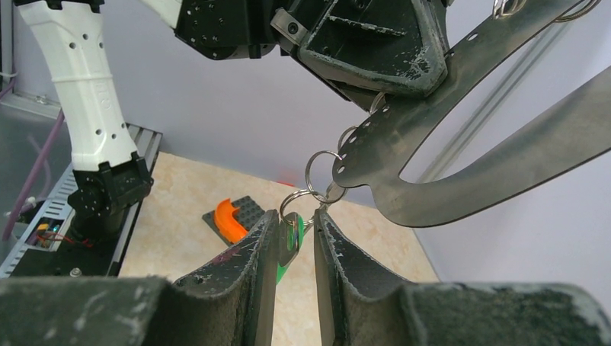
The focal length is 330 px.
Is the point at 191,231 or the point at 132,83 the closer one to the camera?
the point at 191,231

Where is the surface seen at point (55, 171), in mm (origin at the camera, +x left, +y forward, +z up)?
(431, 561, 3)

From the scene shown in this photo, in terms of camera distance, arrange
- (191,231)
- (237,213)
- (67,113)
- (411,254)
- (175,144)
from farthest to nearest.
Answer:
(411,254) > (175,144) > (237,213) > (191,231) > (67,113)

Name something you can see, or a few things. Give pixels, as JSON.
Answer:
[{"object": "green key", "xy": [289, 238]}]

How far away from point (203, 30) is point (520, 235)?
73.8cm

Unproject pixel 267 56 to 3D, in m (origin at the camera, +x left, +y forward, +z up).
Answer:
(0.081, 0.688, 0.245)

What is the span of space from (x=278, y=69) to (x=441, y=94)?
635 mm

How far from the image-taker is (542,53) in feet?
2.50

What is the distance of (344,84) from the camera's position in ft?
0.58

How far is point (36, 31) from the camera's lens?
1.182 feet

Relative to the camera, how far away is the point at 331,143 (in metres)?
0.85

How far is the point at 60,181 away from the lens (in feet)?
1.80

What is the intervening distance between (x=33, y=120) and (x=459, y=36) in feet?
2.94

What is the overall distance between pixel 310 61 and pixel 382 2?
4.3 cm

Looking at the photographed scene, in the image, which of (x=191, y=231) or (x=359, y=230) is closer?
(x=191, y=231)

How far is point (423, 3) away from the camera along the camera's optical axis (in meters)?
0.14

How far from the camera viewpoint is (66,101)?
0.39m

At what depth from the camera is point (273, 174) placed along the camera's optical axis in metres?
0.88
